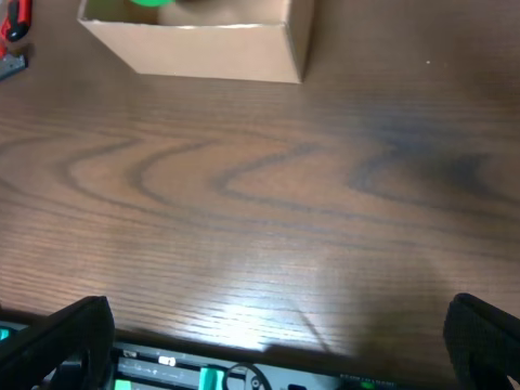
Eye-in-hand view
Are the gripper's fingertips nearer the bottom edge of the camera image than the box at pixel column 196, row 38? yes
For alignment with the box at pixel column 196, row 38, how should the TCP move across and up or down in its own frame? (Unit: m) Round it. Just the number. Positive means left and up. (0.07, 0.07)
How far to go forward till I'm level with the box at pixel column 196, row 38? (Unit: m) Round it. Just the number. 0.26
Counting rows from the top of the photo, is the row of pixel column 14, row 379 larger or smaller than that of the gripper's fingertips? larger
